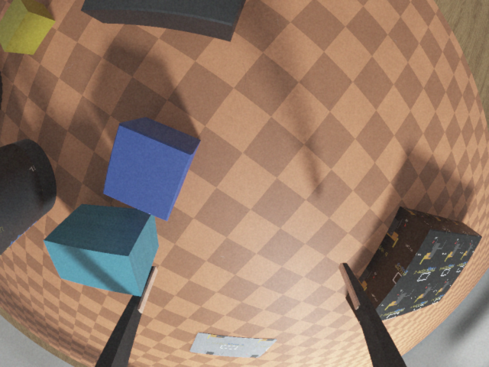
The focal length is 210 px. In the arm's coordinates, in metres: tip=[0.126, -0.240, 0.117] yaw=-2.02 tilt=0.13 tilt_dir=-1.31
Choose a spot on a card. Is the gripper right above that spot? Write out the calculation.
Card: pixel (230, 345)
Spot straight below the gripper: (244, 247)
Gap right in the image ≈ -0.019 m
Gap up in the image ≈ -0.142 m
Image right, in the arm's axes = (cos(yaw), sin(yaw)) = (cos(-2.02), sin(-2.02)) = (-0.434, -0.901)
Image up, in the arm's axes = (-sin(yaw), cos(yaw)) = (0.901, -0.434)
Move = gap right * image right + gap up * image up = -0.019 * (-0.434, -0.901) + (-0.142) * (0.901, -0.434) = (-0.120, 0.079) m
Target = tip + move = (0.126, -0.240) + (-0.120, 0.079) = (0.006, -0.161) m
Length of the move = sqrt((-0.120)^2 + 0.079^2) = 0.144 m
Lined up (within 0.02 m)? 0.144 >= 0.02, so no
